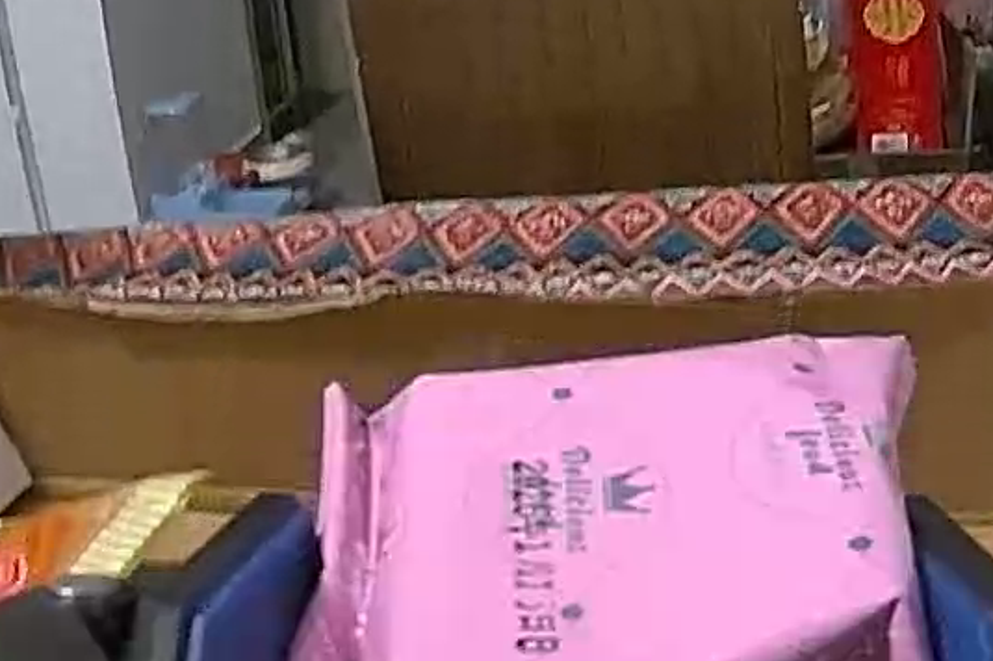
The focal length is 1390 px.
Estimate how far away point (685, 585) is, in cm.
11.7
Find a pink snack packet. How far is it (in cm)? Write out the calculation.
Position in the image: (607, 589)
Endpoints: (306, 614), (912, 567)
Size in pixels = sqrt((912 - 306)^2 + (614 - 567)^2) = 608 px
Actual size ≈ 5.3 cm
Distance = focal length * actual size / size in pixels = 1390 * 5.3 / 608 = 12.1 cm
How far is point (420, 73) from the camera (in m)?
1.10
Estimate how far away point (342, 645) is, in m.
0.11
